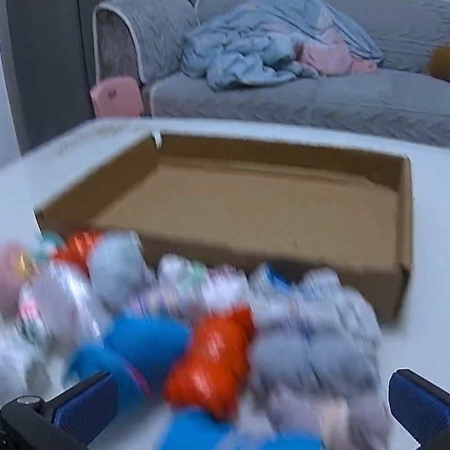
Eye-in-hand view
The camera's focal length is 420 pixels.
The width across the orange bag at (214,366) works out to 0.04 m.
